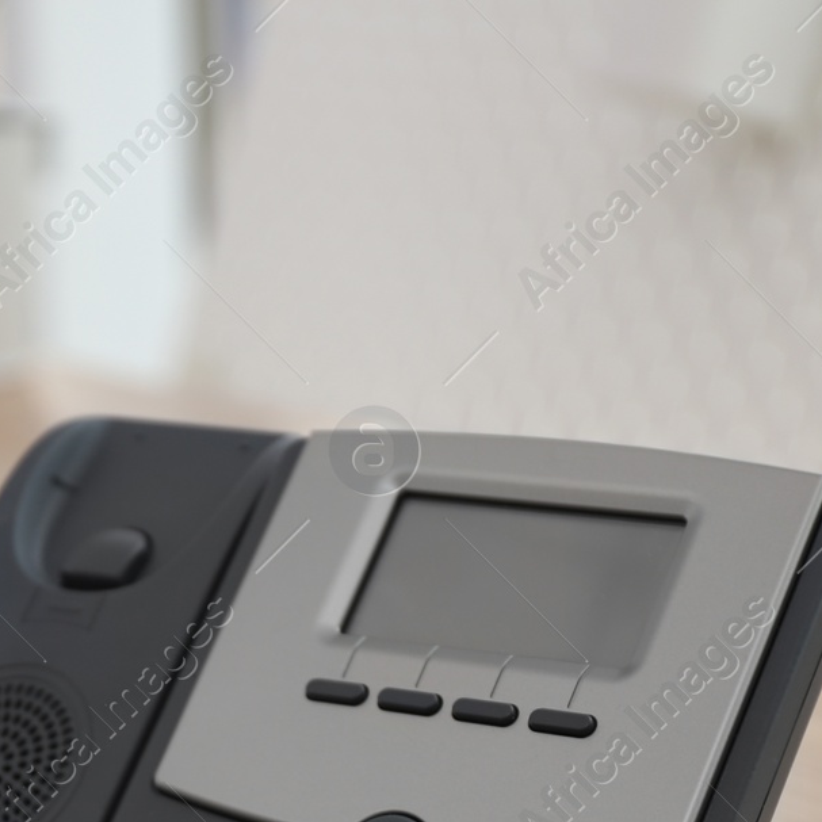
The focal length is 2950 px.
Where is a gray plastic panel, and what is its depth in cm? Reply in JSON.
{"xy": [494, 765], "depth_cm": 48.3}
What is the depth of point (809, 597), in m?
0.474
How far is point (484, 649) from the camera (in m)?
0.503
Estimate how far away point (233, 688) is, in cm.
51.6
